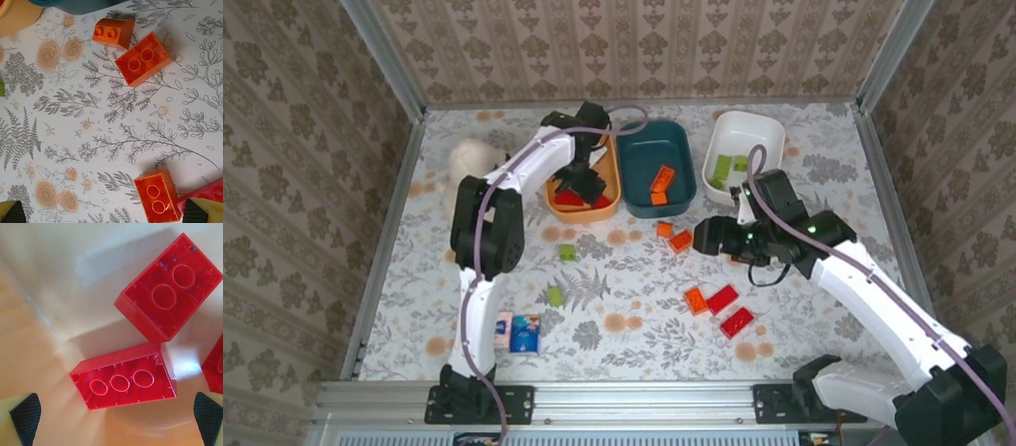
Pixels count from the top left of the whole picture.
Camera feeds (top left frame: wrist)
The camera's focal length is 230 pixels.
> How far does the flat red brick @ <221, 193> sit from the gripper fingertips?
That's about 14.9 centimetres.
